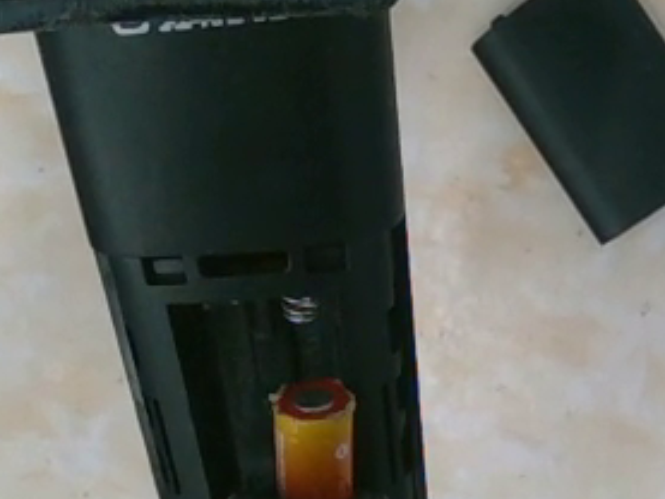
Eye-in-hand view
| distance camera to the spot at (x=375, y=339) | 13.3 cm. |
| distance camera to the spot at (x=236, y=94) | 11.6 cm. |
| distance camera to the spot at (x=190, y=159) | 12.0 cm. |
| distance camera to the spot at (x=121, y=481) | 32.6 cm. |
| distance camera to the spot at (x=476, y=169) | 28.0 cm. |
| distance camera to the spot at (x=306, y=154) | 12.0 cm. |
